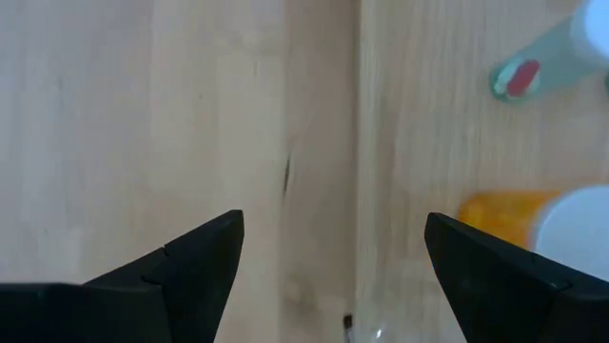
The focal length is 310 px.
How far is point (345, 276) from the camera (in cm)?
20.7
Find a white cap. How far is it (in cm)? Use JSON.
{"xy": [591, 15], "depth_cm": 9.8}
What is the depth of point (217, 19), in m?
0.214
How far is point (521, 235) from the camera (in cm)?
10.3
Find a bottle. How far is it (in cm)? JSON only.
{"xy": [565, 55], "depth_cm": 11.0}
